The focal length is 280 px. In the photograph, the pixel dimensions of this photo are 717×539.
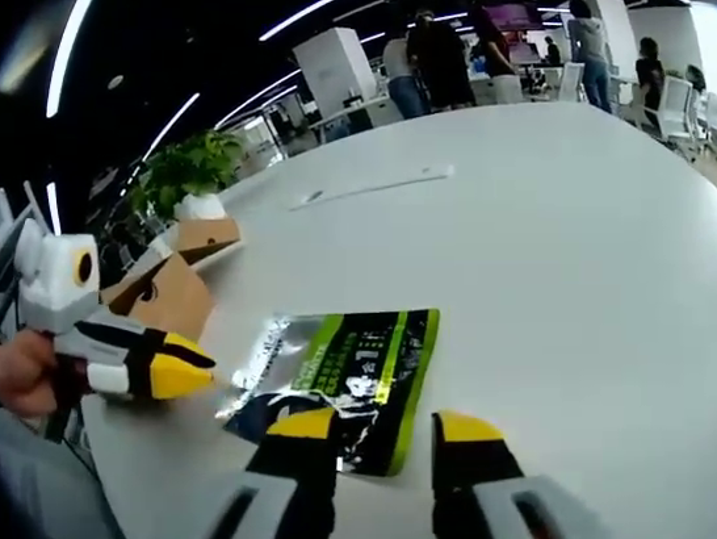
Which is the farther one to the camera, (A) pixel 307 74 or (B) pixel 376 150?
(A) pixel 307 74

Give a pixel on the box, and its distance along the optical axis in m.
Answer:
[168, 289], 0.271 m

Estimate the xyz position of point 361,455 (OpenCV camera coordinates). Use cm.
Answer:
(0.0, 9.9, 12.4)

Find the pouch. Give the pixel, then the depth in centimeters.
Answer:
(347, 372), 17.3 centimeters

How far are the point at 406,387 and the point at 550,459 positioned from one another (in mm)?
92

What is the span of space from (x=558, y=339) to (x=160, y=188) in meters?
0.846

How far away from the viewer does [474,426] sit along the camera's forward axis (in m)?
0.076

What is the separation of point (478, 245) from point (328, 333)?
0.145 m

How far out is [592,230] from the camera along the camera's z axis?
17.2 cm

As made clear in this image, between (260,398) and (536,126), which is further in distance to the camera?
(536,126)

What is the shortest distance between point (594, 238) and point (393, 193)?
266 millimetres

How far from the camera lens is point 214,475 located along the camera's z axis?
139 millimetres

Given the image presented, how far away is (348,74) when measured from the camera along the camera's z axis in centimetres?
443.8

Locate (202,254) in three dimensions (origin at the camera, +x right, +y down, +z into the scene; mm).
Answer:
(-265, -28, 417)

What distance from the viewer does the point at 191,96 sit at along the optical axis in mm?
3848

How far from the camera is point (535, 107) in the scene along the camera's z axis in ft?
1.862

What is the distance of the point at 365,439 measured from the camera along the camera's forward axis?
0.430 feet

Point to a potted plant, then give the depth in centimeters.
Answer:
(188, 168), 61.6 centimeters

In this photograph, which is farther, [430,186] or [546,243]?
[430,186]

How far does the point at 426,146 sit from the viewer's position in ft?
1.674
